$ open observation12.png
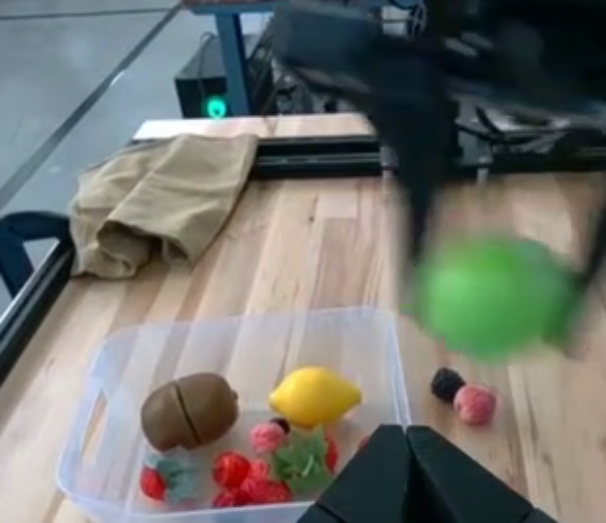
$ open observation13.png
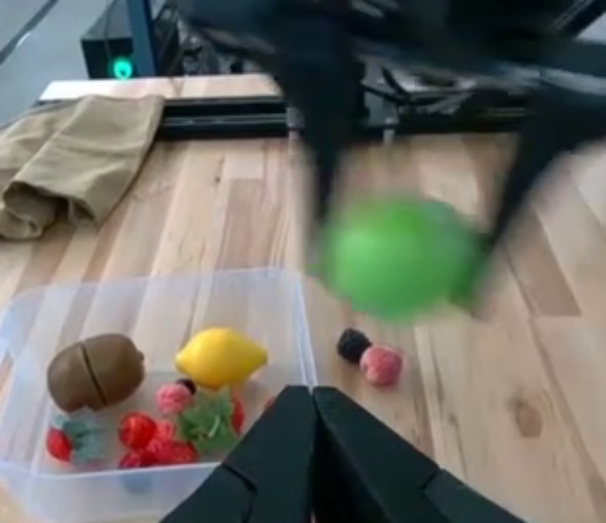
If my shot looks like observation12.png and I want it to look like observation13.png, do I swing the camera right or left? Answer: right
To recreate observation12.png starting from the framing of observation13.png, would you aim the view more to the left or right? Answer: left
